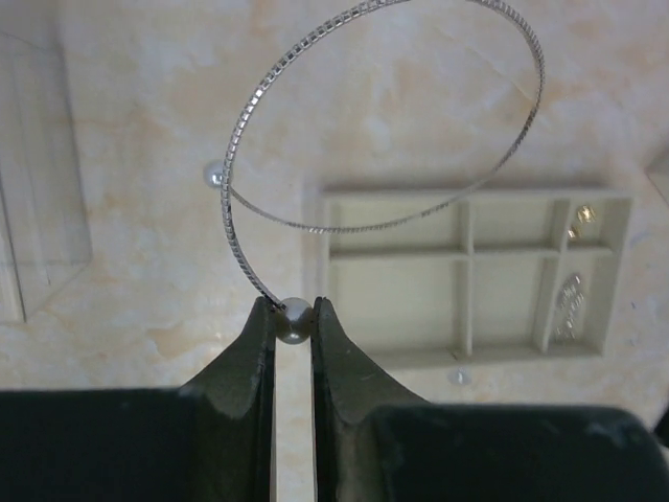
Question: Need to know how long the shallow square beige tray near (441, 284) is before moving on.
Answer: 228 mm

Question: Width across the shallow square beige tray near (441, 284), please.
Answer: 131 mm

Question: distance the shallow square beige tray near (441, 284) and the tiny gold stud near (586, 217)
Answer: 122 mm

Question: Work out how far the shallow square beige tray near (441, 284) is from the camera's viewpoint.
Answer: 349 mm

